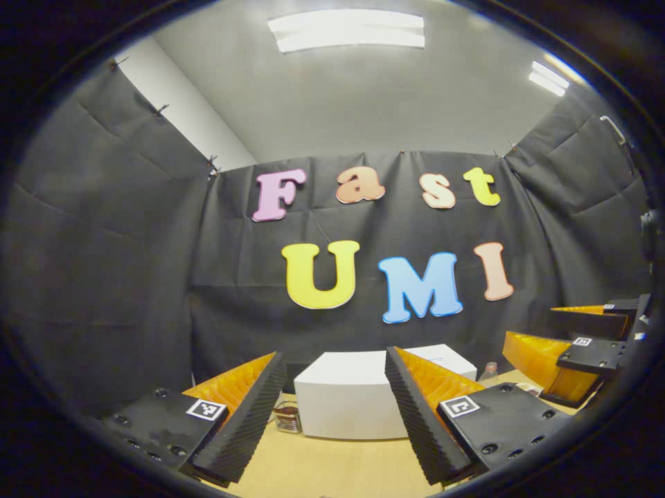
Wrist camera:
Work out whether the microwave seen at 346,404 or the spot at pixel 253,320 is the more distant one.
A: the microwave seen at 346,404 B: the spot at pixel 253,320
B
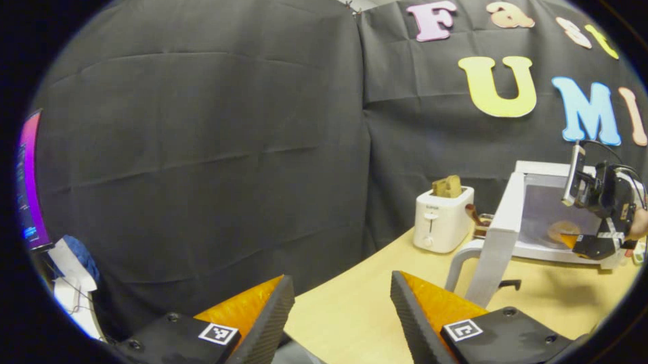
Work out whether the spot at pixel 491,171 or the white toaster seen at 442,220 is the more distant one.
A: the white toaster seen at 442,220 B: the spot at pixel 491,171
B
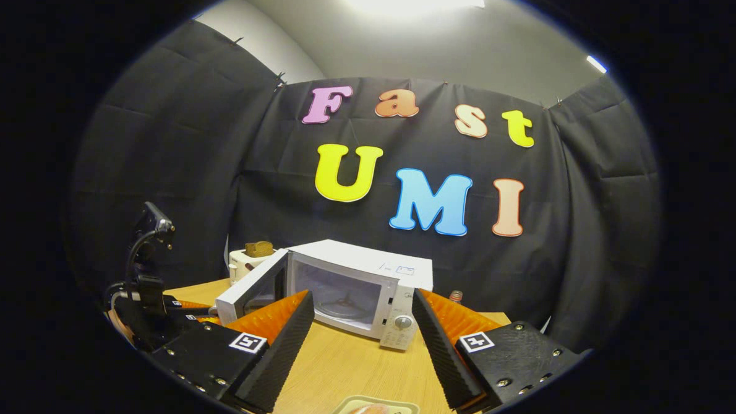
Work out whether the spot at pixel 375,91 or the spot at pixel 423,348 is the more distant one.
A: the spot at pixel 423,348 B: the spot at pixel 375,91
B
